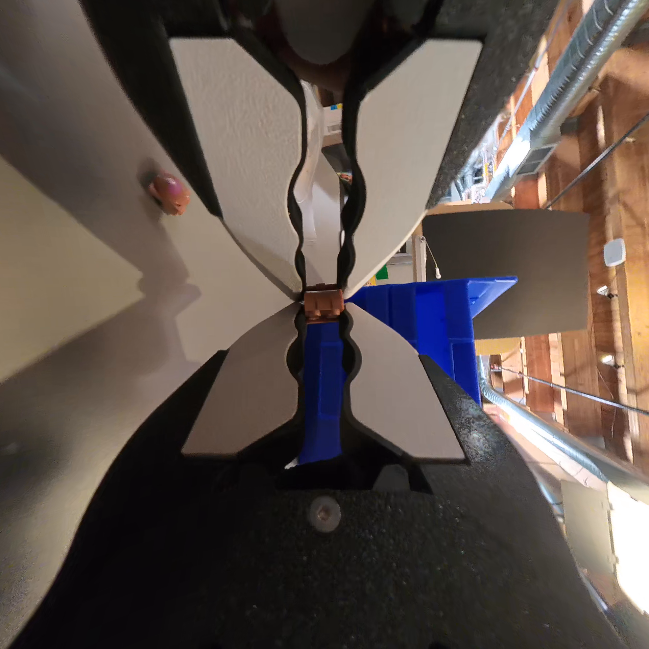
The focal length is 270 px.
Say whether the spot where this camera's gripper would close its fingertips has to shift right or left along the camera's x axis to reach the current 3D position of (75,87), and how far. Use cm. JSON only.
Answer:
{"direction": "left", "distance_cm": 9.4}

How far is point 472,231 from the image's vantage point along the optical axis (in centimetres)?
60.4

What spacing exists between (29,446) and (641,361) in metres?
4.09

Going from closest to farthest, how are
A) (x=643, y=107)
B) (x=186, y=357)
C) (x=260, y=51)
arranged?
(x=260, y=51)
(x=186, y=357)
(x=643, y=107)

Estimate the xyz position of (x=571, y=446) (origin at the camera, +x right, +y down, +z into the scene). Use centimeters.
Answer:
(275.0, 135.1, 302.8)

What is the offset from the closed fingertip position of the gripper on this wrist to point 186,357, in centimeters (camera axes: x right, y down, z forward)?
(-7.6, 2.6, 0.6)

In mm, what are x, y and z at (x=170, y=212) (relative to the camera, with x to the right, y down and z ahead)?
(-78, -57, 139)

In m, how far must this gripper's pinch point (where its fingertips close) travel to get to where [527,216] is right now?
0.70

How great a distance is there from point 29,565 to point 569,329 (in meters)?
0.89

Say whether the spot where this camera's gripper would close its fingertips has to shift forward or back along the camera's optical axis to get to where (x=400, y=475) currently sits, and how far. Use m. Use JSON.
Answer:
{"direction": "back", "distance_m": 0.085}

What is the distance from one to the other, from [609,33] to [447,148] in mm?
3975

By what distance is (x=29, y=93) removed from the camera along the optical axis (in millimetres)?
90

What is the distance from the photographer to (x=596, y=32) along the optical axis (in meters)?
2.31

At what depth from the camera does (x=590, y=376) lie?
147.15 inches

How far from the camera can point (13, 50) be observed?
8.7cm

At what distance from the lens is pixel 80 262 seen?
0.10 metres

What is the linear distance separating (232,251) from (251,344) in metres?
0.12

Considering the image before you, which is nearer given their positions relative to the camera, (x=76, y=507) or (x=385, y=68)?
(x=385, y=68)

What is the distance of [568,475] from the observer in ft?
11.76

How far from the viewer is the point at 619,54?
2.80 meters

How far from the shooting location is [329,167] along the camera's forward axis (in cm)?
48.2

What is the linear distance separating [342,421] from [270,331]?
45mm

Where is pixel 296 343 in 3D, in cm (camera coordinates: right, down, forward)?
(-1.0, 0.7, 10.0)

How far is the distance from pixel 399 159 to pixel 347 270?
1.63 inches

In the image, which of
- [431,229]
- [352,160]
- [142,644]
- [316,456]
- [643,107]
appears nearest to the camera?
[142,644]

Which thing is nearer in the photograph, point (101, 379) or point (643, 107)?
point (101, 379)

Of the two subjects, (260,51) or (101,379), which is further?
(101,379)
